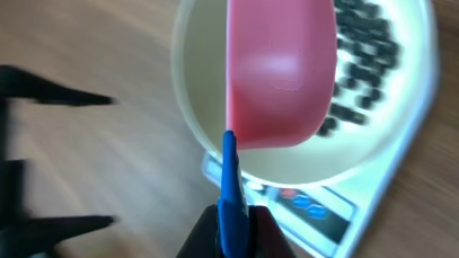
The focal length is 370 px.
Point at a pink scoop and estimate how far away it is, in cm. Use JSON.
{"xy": [281, 9], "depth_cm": 11.8}
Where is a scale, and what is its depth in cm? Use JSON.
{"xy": [324, 213], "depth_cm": 29.1}
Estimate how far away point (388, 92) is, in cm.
24.6
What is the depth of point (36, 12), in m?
0.579
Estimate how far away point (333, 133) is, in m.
0.264
